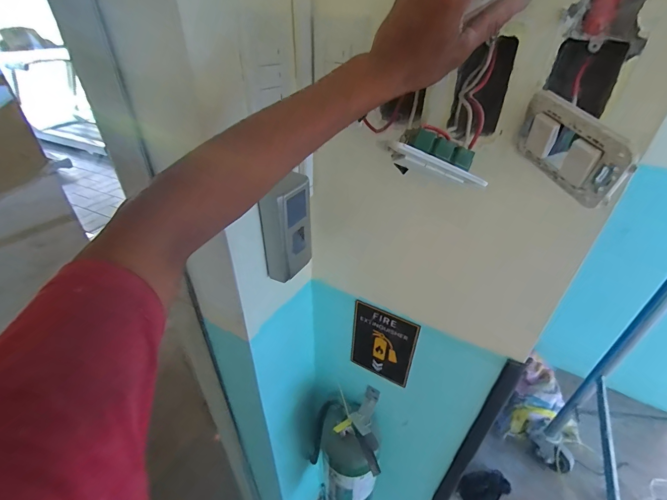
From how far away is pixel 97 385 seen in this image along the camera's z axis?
0.577 ft

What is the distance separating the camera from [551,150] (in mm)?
314

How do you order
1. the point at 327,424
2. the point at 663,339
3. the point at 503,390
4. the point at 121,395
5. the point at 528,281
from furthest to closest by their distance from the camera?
1. the point at 663,339
2. the point at 327,424
3. the point at 503,390
4. the point at 528,281
5. the point at 121,395

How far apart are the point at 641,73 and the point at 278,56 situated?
13.51 inches

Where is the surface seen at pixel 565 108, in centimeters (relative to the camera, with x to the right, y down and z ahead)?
(20.2, -12.3, 28.4)

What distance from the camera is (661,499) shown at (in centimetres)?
118.8

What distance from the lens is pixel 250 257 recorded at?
458 mm

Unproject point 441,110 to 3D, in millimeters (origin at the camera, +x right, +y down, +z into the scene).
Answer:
(123, -158, 370)

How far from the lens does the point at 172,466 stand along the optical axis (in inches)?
56.28

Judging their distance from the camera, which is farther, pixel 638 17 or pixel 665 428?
pixel 665 428

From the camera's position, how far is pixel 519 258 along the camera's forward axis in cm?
47.0

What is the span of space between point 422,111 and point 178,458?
5.649 ft

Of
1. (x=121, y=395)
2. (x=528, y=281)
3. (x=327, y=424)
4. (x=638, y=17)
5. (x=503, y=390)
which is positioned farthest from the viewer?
(x=327, y=424)

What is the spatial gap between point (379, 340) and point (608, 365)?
2.886 feet

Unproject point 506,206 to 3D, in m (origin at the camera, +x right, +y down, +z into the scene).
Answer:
(0.249, -0.063, 0.469)

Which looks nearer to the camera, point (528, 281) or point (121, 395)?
point (121, 395)

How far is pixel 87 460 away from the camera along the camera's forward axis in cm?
17.2

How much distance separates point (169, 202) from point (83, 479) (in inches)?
6.76

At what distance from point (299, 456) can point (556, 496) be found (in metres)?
1.03

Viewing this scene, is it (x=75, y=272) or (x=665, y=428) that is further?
(x=665, y=428)

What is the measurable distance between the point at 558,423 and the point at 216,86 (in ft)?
5.10

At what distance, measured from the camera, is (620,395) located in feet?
5.14

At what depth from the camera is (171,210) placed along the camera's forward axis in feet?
0.79
